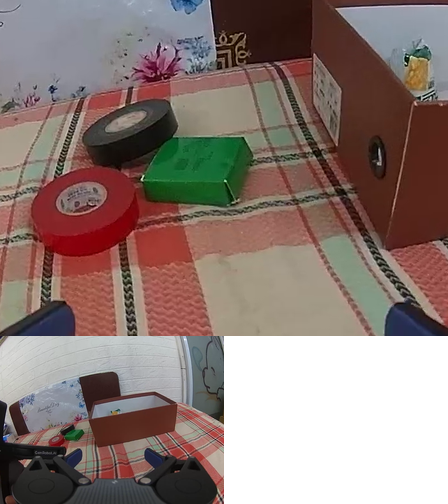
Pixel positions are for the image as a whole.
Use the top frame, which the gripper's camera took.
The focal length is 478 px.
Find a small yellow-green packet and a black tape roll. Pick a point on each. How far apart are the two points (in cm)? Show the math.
Small yellow-green packet: at (417, 71), depth ≈ 32.9 cm
Black tape roll: at (129, 132), depth ≈ 32.7 cm
Offset in the image plane ≈ 21.6 cm
Depth offset = 32.9 − 32.7 = 0.2 cm
Distance = √(offset in the image plane² + depth offset²) = √(21.6² + 0.2²) = 21.6 cm
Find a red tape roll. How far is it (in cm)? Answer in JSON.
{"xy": [85, 211], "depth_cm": 28.1}
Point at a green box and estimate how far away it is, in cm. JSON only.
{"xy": [197, 170], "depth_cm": 30.3}
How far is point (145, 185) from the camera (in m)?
0.304
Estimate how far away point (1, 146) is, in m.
0.377
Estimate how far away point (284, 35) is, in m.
0.468
